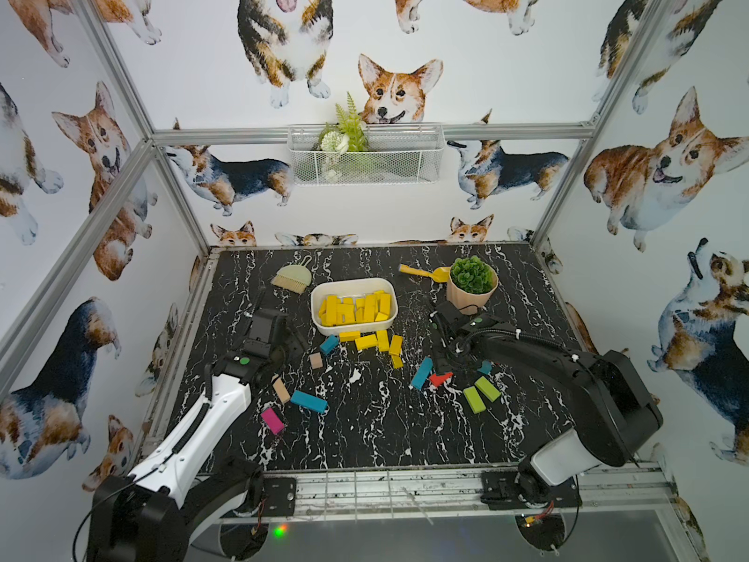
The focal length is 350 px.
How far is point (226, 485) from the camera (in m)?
0.592
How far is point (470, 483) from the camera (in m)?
0.778
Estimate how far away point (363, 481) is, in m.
0.782
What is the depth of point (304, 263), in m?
1.193
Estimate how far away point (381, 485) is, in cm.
77.5
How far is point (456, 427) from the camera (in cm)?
84.9
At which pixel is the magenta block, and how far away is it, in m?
(269, 416), 0.862 m
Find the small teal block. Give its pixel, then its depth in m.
(330, 343), 0.976 m
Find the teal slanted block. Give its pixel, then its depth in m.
(422, 371), 0.938 m
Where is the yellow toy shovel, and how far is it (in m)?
(440, 275), 1.158 m
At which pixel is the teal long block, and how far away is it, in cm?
(312, 402), 87.9 cm
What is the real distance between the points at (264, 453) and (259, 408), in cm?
10.9
